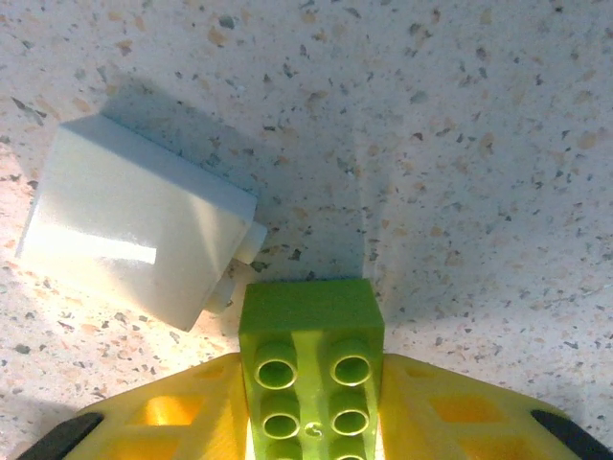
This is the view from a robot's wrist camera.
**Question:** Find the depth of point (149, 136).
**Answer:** 3.2 inches

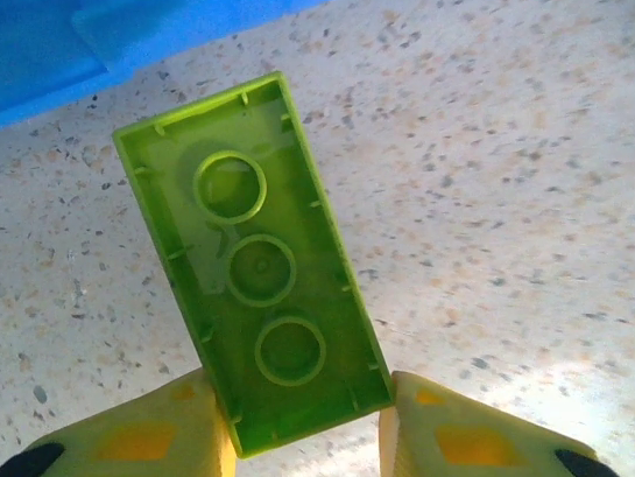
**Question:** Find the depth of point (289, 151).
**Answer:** 3.3 inches

